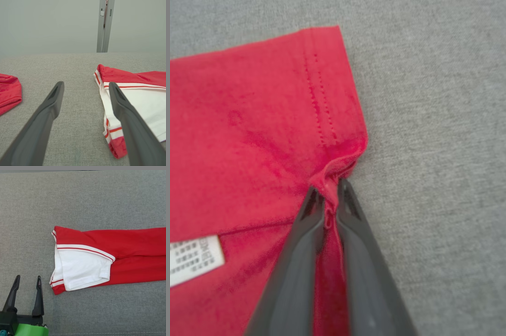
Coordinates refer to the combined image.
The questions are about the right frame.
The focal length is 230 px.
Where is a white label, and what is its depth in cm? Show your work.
Location: (184, 261)
Opposite edges: (182, 241), (189, 279)
Span in pixels = √((189 − 182)² + (279 − 241)²) = 39 px
True span ≈ 1.5 cm
Depth = focal length × true span / span in pixels = 230 × 1.5 / 39 = 8.8 cm
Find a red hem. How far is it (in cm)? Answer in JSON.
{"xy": [328, 191], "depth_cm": 8.7}
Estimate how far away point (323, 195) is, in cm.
8.8
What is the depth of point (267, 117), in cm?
9.9
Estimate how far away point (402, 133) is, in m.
0.10
